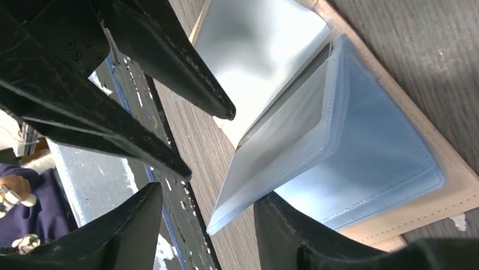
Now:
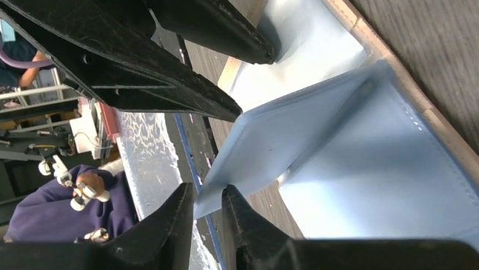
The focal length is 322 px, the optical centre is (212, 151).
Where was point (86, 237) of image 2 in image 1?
[13, 245]
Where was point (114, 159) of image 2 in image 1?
[40, 155]
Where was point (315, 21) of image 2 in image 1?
[277, 0]
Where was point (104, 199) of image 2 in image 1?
[31, 204]
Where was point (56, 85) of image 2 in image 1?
out of view
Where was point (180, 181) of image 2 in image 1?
[127, 169]
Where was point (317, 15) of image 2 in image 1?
out of view
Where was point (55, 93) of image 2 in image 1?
out of view
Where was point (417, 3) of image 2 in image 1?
out of view
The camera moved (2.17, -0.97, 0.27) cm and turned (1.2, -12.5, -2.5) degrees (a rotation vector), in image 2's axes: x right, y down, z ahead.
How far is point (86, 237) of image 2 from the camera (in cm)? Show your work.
Same point in image 1: (13, 245)
Lens distortion: small
With the camera's turn undone = (13, 245) rotated by (-1.2, 12.5, 2.5) degrees = (95, 236)
Parallax in x = 95 - 86 = 9 px, too small to triangulate
Depth by eye ≈ 110.7 cm
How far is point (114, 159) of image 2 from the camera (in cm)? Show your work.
Same point in image 1: (40, 155)
Lens distortion: small
With the camera's turn undone = (40, 155) rotated by (-1.2, 12.5, 2.5) degrees = (122, 156)
Parallax in x = 122 - 114 = 8 px, too small to triangulate
Depth by eye ≈ 114.5 cm
